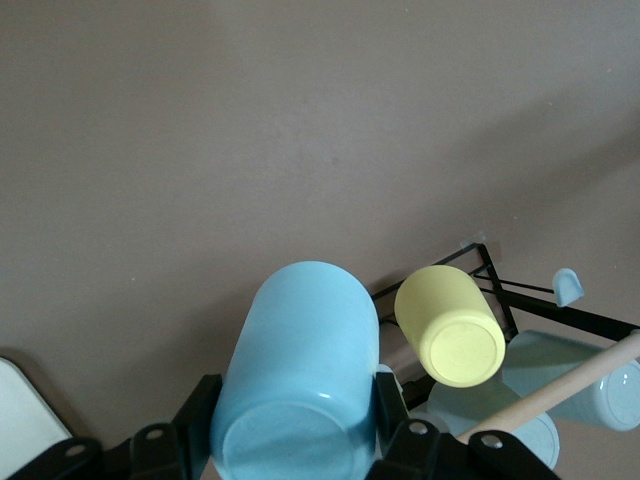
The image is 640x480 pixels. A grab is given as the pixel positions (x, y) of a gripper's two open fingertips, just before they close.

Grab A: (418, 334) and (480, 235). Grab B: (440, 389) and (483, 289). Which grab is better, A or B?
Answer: B

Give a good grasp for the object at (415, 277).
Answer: [[426, 383], [490, 285]]

